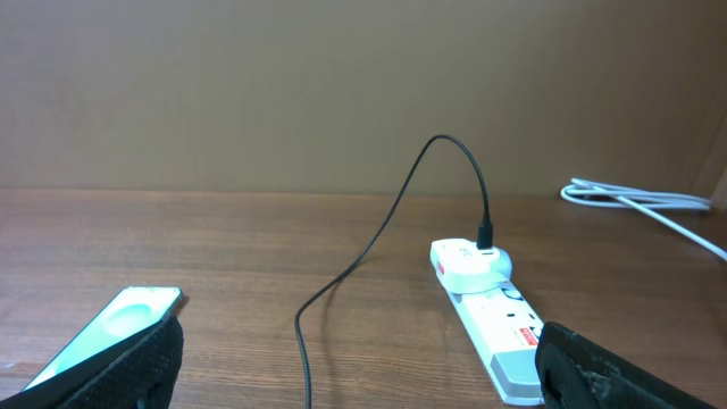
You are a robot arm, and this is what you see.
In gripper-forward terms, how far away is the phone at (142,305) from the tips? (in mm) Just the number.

221

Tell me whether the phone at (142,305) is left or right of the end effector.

left

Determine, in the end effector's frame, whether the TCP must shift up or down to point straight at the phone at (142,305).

down

